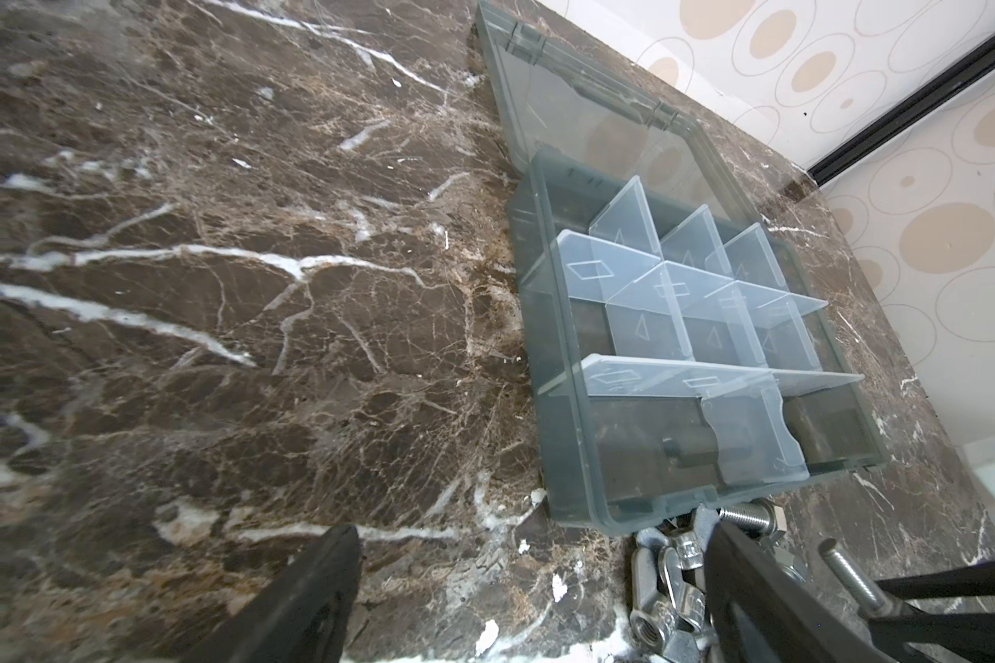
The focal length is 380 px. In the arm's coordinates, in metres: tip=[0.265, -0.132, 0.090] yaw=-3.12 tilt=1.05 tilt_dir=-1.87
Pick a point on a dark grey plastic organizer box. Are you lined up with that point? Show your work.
Dark grey plastic organizer box: pixel (718, 413)
Spot straight below the gripper: (427, 551)
Offset right in the image ≈ 0.192 m
Offset up in the image ≈ 0.079 m
Image right, in the arm's axes = (cos(yaw), sin(yaw)) = (cos(-3.12), sin(-3.12)) = (-1.000, -0.022)
Image up, in the arm's axes = (-sin(yaw), cos(yaw)) = (0.022, -1.000)
Move = offset right × image right + offset up × image up = 0.192 × (-1.000, -0.022) + 0.079 × (0.022, -1.000) = (-0.190, -0.083) m
Goal = tip + move = (0.265, -0.132) + (-0.190, -0.083) = (0.075, -0.215) m
Length of the move = √((-0.190)² + (-0.083)²) = 0.207 m
Lined up (within 0.02 m)? 0.207 ≥ 0.02, so no
